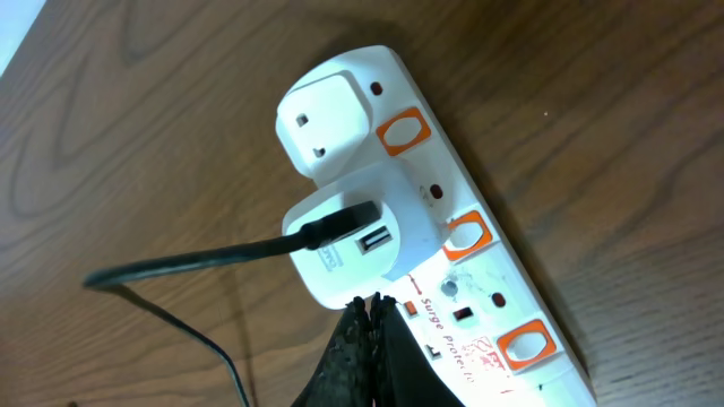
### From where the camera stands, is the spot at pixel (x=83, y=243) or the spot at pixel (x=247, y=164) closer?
the spot at pixel (x=247, y=164)

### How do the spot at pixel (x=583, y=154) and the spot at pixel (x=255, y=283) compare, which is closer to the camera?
the spot at pixel (x=583, y=154)

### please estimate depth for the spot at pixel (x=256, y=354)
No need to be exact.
26 cm

